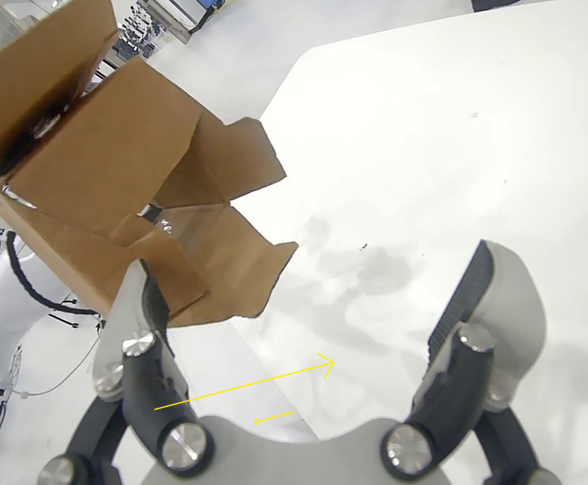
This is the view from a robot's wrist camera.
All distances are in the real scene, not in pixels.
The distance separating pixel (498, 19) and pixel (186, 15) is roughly 5664 millimeters.
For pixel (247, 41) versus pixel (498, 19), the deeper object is pixel (247, 41).
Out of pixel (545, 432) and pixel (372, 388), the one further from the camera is pixel (372, 388).
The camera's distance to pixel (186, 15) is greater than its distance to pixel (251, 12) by 1017 millimeters.
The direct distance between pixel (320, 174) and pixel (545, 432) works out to 407 millimeters.
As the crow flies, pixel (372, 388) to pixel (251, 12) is 4431 millimeters.
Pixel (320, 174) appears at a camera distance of 502 millimeters.
